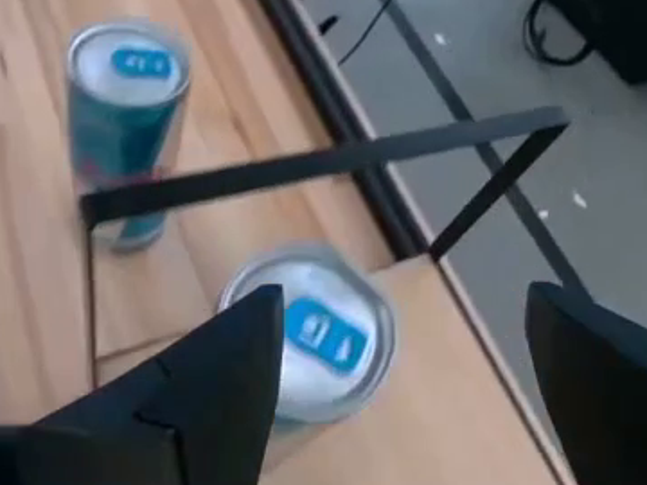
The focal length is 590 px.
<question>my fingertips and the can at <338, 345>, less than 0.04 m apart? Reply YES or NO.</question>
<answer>NO</answer>
